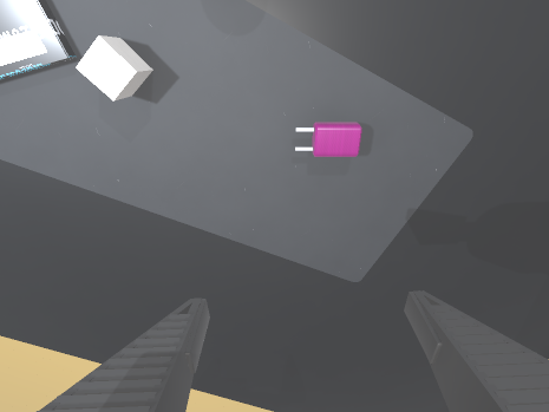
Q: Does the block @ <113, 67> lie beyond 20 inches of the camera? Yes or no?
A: no
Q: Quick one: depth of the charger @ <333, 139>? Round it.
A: around 10 inches
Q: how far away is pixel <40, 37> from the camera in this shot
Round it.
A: around 9 inches
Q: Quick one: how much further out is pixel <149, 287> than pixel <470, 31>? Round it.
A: around 6 inches
